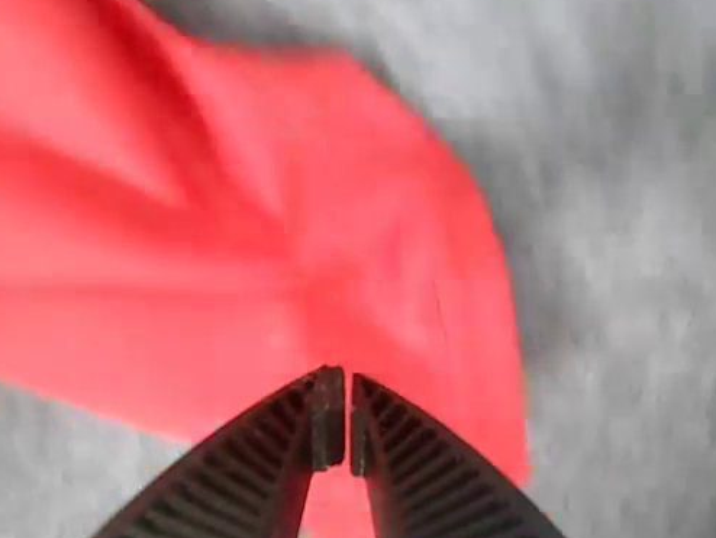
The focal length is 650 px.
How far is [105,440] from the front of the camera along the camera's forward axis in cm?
22.2

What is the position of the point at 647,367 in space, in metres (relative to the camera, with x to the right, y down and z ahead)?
(0.088, 0.030, 0.195)

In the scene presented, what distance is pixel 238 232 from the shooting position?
0.588 ft

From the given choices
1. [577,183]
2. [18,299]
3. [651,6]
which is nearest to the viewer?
[651,6]

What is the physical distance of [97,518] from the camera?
239mm

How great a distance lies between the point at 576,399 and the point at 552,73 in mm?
101

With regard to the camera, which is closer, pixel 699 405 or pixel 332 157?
pixel 332 157

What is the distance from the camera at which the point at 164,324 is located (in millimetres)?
198

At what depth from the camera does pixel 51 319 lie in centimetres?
19.9

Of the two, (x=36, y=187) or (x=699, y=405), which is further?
(x=699, y=405)

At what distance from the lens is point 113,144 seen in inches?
6.62

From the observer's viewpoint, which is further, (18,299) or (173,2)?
(18,299)

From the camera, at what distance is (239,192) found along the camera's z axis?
17.6cm

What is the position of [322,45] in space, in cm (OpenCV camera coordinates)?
(-0.8, -5.4, 16.0)

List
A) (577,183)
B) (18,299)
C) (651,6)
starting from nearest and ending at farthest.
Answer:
(651,6) < (577,183) < (18,299)

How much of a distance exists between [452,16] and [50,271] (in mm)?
126

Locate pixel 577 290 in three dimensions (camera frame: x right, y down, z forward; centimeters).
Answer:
(6.3, 0.6, 18.5)

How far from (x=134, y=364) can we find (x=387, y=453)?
0.394ft

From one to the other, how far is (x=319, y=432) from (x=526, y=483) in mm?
124

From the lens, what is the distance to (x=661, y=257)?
17.8 centimetres

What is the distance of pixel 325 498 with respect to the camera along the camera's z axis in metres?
0.225

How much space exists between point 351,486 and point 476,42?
5.76 inches

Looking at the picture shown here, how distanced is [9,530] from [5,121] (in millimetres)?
157
